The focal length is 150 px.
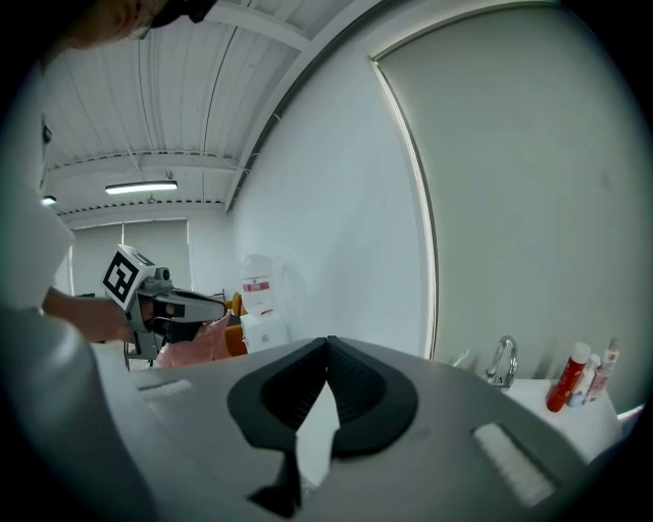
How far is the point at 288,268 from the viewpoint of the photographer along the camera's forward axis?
47.88 inches

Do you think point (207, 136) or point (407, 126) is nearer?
point (407, 126)

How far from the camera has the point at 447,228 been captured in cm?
52.1

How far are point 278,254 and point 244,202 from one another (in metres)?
1.722

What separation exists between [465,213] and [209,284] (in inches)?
180.85

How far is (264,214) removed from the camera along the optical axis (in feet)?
5.187

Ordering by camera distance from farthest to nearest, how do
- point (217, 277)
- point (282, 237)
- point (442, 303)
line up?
point (217, 277), point (282, 237), point (442, 303)

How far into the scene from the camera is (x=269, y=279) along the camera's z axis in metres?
1.164

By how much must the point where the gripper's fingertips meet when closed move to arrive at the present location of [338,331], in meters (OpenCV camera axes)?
(0.074, 0.349, 0.704)

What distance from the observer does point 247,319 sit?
107.8 cm

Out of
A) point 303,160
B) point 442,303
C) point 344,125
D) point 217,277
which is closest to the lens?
point 442,303

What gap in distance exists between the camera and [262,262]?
1.127 m

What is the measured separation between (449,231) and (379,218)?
0.968 feet

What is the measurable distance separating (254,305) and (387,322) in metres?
0.960

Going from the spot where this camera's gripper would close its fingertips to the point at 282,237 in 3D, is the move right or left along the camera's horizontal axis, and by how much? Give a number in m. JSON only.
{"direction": "left", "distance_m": 0.367}

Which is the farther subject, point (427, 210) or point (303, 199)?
point (303, 199)

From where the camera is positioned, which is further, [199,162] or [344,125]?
[199,162]

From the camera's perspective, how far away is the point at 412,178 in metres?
0.503

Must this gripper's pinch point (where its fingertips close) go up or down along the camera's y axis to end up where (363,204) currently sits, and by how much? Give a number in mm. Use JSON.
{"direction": "up", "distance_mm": 294}

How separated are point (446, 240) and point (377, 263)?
1.002 feet

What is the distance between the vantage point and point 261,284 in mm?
1102

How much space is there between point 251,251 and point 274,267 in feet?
3.124

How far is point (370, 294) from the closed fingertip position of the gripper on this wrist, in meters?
0.578

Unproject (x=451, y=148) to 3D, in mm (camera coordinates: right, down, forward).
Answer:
(519, -463, 447)

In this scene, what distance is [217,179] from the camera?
8.197 ft

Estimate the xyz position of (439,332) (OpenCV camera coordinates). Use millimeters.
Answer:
(500, 324, 555)

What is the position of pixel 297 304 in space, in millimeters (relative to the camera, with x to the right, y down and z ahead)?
(-221, 341, 1143)
